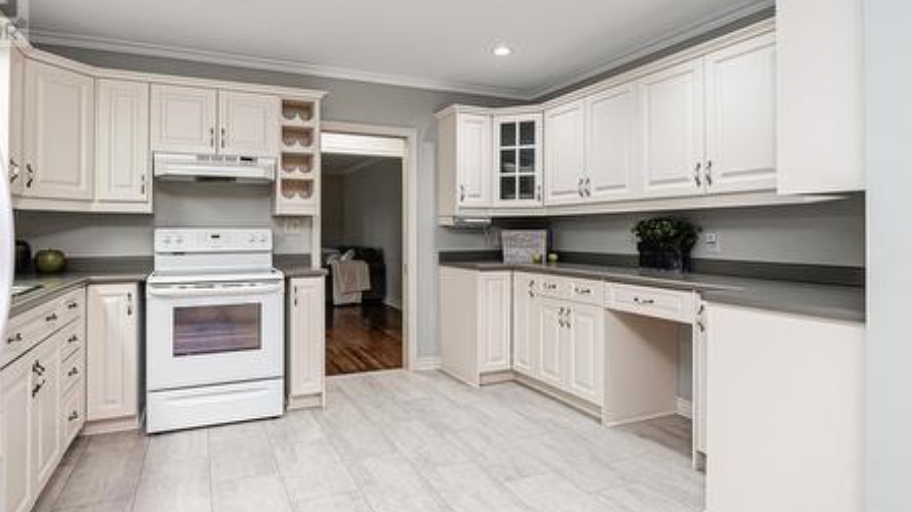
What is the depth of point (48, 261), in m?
3.17
